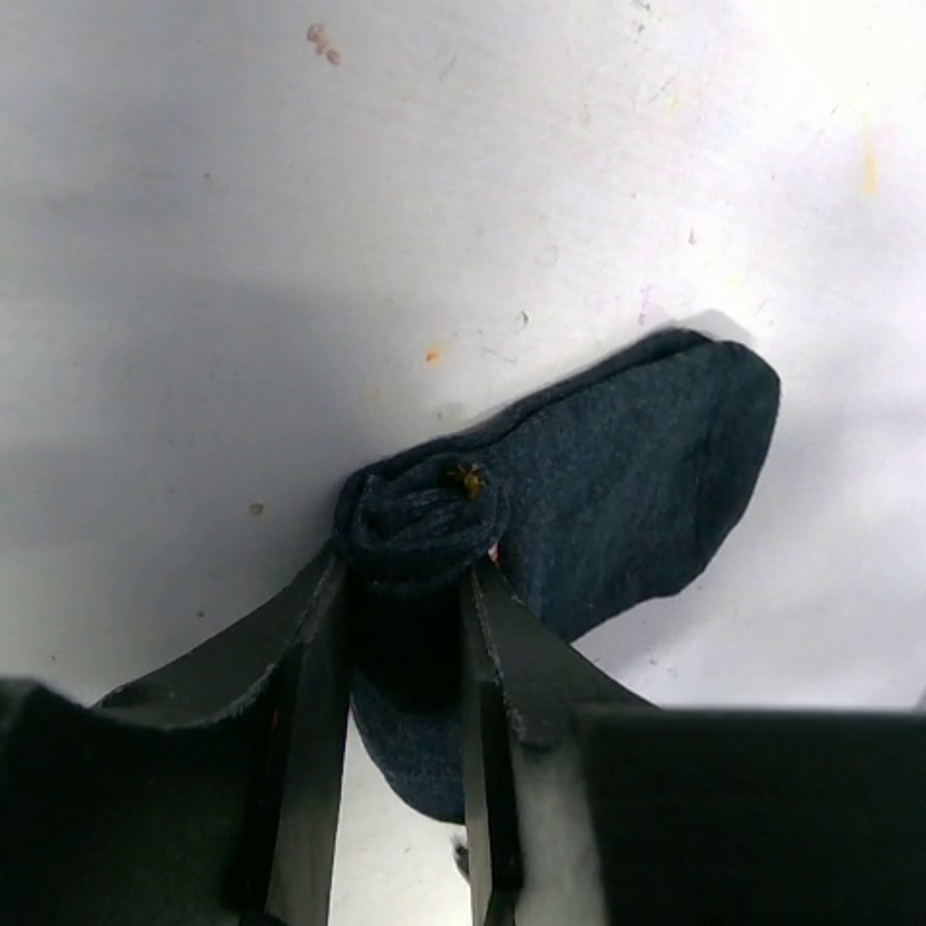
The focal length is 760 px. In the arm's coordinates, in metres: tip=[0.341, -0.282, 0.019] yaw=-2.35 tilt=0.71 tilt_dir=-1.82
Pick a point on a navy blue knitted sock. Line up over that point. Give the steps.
Navy blue knitted sock: pixel (610, 481)
Spot straight below the gripper: (408, 557)
Error right in the image ≈ 0.054 m
Error up in the image ≈ 0.000 m
Image right, in the arm's axes = (cos(yaw), sin(yaw)) = (cos(-2.35), sin(-2.35)) = (-0.703, -0.711)
Image up, in the arm's axes = (-sin(yaw), cos(yaw)) = (0.711, -0.703)
Move = error right × image right + error up × image up = 0.054 × (-0.703, -0.711) + 0.000 × (0.711, -0.703) = (-0.038, -0.038) m
Goal = tip + move = (0.341, -0.282) + (-0.038, -0.038) = (0.303, -0.320) m
Distance to move = √((-0.038)² + (-0.038)²) = 0.054 m
Already lined up (within 0.02 m)? 0.054 ≥ 0.02, so no
